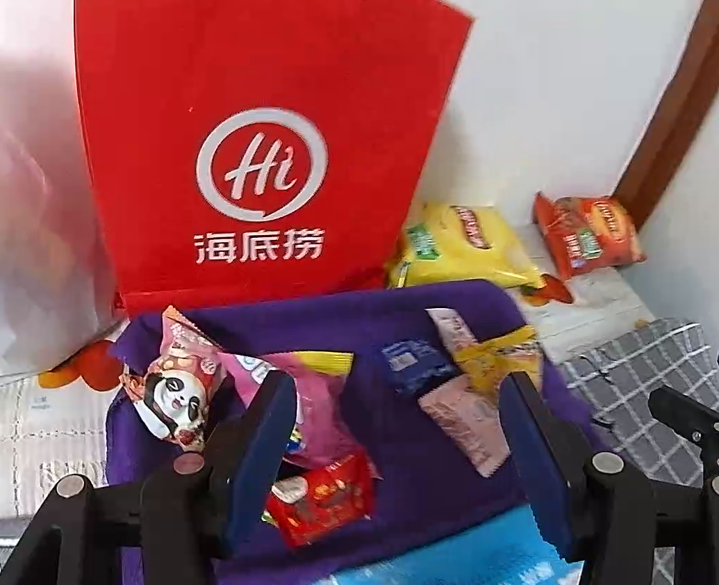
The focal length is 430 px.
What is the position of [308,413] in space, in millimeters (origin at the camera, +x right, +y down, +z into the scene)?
(-30, 70, 240)

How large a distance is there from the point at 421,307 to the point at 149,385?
9.38 inches

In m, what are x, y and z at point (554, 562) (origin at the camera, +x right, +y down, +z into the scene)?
(0.109, 0.161, 0.196)

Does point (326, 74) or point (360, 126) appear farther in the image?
point (360, 126)

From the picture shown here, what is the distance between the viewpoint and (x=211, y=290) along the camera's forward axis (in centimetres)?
32.0

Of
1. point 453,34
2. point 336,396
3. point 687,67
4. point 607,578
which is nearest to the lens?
point 607,578

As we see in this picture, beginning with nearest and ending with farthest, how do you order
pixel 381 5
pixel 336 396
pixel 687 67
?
pixel 381 5 → pixel 336 396 → pixel 687 67

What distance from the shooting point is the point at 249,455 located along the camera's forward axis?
8.3 centimetres

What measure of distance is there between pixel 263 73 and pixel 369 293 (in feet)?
0.675

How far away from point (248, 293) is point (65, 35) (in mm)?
256

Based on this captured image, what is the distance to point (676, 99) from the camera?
44.5cm

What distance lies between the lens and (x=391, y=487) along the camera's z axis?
0.276m

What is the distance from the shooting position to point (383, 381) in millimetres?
335

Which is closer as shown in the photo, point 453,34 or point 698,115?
point 453,34

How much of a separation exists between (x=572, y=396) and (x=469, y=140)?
0.935 ft

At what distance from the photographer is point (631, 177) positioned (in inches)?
21.97

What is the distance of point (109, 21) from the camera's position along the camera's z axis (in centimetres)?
15.6

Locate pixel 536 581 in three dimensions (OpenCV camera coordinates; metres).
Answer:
(0.095, 0.166, 0.187)

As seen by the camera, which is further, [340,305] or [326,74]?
[340,305]

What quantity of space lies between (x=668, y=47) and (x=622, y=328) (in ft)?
1.301

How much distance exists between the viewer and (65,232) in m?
0.263

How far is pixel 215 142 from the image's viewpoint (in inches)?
9.20

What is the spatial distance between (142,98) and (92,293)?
17.3cm
